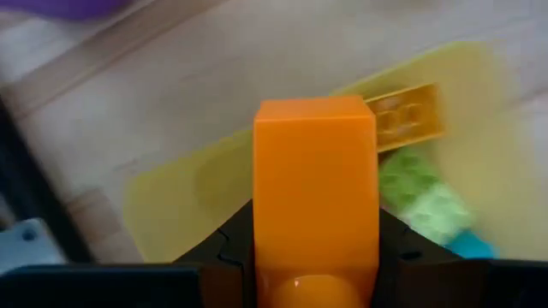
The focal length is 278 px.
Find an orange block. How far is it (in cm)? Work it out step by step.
Position in the image: (315, 185)
Opposite edges: (252, 202), (378, 202)
Size in the image = 378 - 252 = 126 px
Physical size ≈ 3.2 cm
Distance = focal length * physical size / size in the image = 278 * 3.2 / 126 = 7.1 cm
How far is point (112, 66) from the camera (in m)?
0.194
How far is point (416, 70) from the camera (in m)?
0.182
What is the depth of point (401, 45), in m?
0.180
